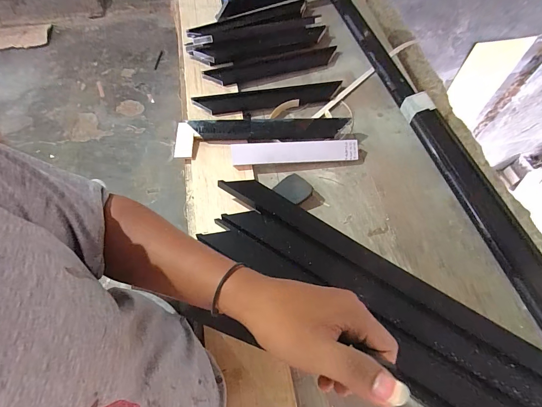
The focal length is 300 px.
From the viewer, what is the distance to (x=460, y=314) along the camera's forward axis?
0.484 m

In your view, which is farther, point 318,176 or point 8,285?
point 318,176

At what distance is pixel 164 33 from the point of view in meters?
2.277

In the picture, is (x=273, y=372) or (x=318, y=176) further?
(x=318, y=176)

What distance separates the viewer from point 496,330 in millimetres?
477

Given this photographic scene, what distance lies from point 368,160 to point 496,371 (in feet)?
1.434

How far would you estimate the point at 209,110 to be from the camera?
2.340 feet

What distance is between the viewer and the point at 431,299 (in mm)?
494

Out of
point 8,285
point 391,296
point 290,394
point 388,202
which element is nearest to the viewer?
point 8,285

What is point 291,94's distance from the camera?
0.756m

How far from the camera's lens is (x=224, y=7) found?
883 millimetres

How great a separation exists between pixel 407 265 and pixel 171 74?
191.4cm

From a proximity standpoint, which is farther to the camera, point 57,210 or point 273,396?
point 273,396

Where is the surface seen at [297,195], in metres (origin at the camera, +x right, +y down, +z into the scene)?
(0.053, -0.015, 0.610)

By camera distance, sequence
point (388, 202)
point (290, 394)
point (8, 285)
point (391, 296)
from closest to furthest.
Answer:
point (8, 285)
point (290, 394)
point (391, 296)
point (388, 202)

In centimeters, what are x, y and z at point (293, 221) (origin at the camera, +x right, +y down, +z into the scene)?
(4.2, 3.3, 57.0)

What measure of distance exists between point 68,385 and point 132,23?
2837mm

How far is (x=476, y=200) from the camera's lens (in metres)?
0.602

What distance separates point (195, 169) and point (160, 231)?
0.356 meters

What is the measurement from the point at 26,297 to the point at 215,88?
67.9cm

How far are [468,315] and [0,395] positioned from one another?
570 millimetres

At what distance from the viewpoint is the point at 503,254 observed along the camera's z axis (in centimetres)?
54.8

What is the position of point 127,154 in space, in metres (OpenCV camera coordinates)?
(-0.796, -0.272, 1.661)
